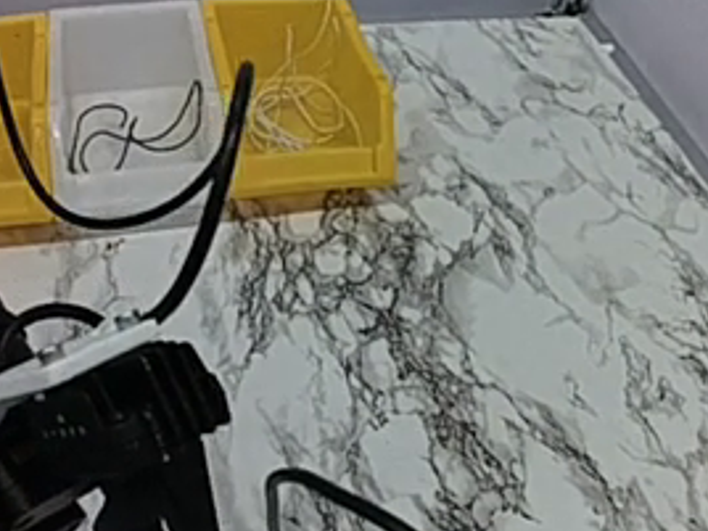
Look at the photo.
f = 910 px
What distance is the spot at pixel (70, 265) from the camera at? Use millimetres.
601 mm.
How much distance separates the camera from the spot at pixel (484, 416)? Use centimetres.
55.3 cm.
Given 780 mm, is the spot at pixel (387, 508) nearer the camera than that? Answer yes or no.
Yes.
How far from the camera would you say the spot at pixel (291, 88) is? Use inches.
29.2 in.
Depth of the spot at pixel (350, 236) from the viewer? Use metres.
0.648 m.
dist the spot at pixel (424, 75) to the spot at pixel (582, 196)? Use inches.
7.5 in.
